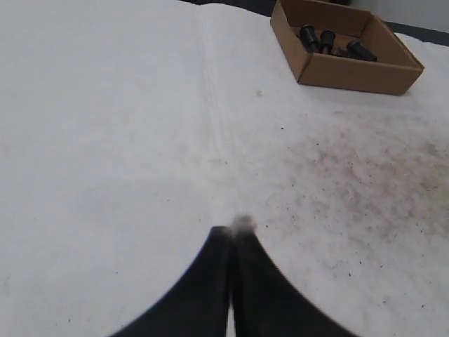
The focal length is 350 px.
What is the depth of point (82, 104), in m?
0.299
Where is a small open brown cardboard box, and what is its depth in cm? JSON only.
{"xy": [350, 74], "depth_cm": 40.7}
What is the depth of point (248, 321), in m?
0.066
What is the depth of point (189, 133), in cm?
30.7
